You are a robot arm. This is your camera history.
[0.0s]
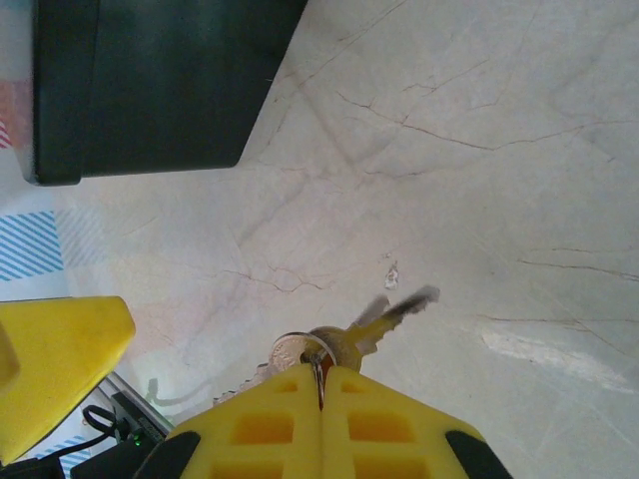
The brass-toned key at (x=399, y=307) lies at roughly 14.1 cm from the camera.
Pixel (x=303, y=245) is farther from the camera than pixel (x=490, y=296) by 5.5 cm.
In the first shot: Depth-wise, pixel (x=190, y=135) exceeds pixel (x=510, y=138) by 5.7 cm.
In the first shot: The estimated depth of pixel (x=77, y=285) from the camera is 48.1 cm.
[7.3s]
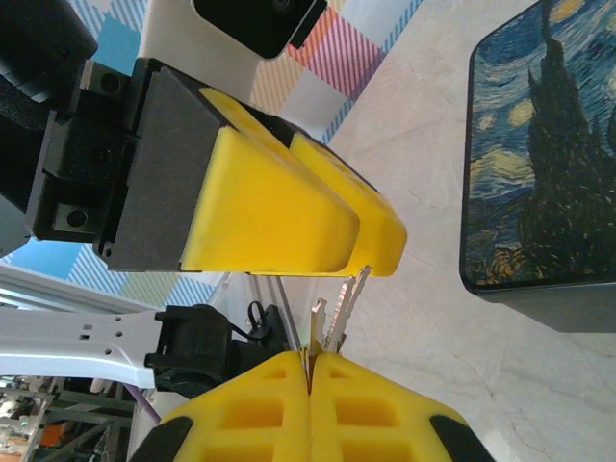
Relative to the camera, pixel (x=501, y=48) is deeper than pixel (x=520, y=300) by 5.5 cm.
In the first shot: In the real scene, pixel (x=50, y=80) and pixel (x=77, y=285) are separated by 44.0 cm, point to point.
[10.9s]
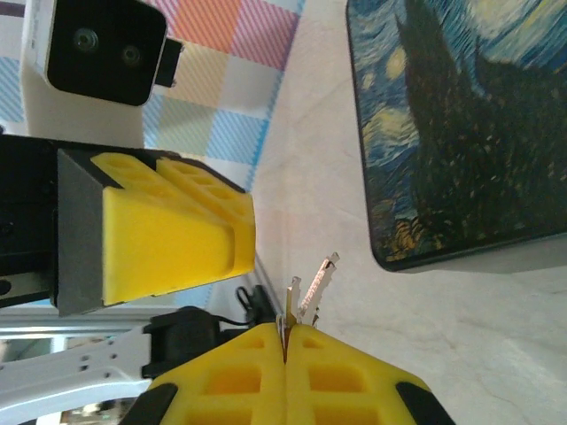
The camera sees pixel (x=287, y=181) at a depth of 47.6 cm.
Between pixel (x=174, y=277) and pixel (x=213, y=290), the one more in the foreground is pixel (x=174, y=277).
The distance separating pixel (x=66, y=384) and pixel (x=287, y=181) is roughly 33.5 cm.
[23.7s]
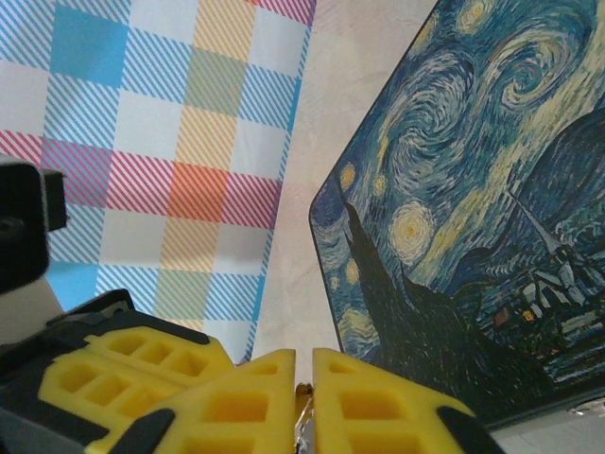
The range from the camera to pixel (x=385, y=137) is 21.7 cm.
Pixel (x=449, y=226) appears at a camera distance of 16.6 cm.
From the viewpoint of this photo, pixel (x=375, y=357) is 19.9 cm away.
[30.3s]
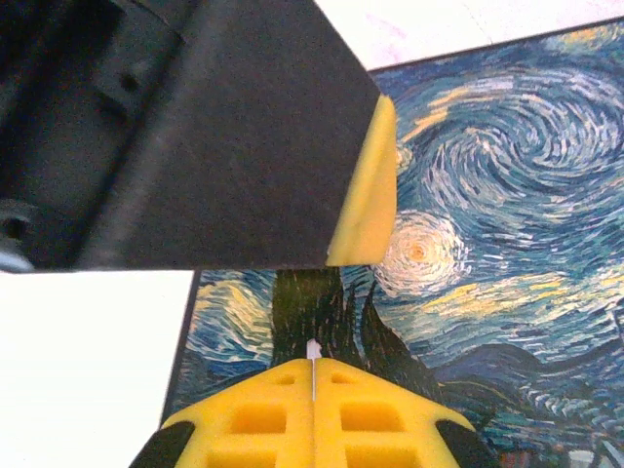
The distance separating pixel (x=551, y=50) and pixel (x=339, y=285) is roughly 12.0 cm.
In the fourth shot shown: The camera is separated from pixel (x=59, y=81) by 50.0 cm.
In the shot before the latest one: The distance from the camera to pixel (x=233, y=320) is 67.3 cm.
